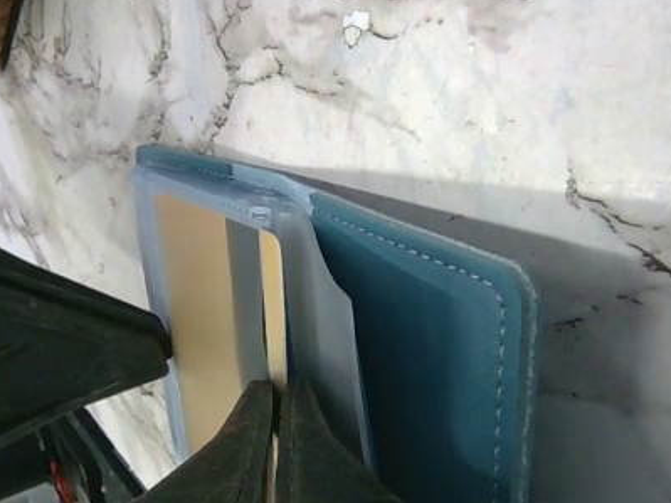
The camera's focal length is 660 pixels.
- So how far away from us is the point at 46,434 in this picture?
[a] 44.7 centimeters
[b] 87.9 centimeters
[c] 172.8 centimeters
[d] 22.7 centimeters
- [a]
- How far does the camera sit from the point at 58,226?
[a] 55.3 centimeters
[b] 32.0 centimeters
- [b]
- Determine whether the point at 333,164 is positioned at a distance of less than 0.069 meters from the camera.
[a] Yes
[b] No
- [b]
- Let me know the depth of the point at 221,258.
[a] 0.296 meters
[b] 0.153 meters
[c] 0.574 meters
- [b]
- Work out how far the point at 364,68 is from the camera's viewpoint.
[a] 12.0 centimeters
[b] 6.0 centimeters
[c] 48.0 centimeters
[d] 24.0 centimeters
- [a]
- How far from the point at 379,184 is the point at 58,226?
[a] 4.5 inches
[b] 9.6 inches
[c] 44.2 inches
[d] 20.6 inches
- [b]
